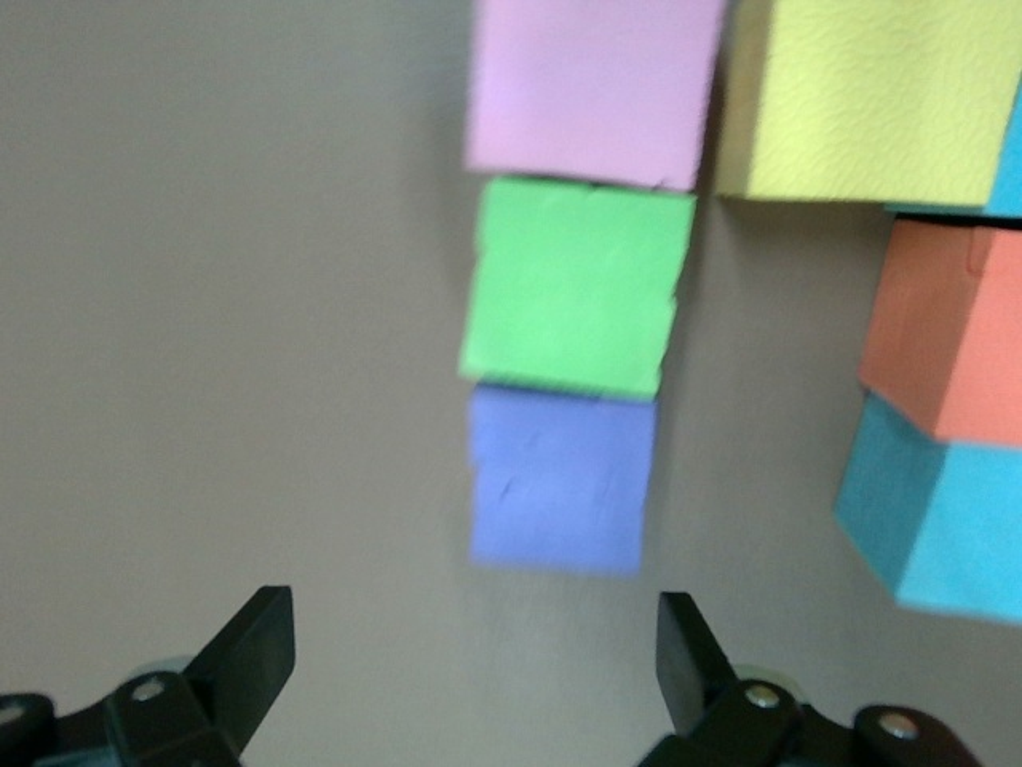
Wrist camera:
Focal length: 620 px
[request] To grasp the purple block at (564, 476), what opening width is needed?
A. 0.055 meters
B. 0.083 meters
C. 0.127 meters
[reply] A.
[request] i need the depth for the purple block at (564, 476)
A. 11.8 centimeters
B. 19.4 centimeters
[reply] B.
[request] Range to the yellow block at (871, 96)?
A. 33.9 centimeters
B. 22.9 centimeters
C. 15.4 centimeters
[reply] C.
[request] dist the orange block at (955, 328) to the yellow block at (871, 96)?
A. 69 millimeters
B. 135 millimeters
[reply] A.
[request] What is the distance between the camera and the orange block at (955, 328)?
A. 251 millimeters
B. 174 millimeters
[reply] B.
